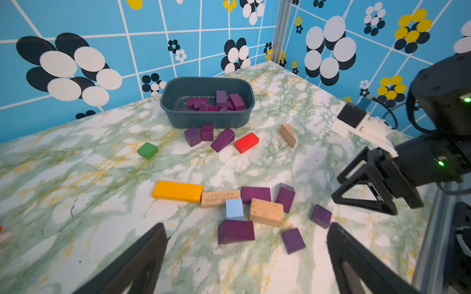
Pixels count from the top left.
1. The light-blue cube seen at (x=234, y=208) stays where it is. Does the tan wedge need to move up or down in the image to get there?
down
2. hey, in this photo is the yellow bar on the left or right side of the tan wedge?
left
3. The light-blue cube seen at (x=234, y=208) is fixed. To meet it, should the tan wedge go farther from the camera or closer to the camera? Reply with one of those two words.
closer
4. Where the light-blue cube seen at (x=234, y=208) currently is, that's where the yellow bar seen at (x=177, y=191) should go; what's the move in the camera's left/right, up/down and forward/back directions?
right 113 millimetres / down 22 millimetres / back 25 millimetres
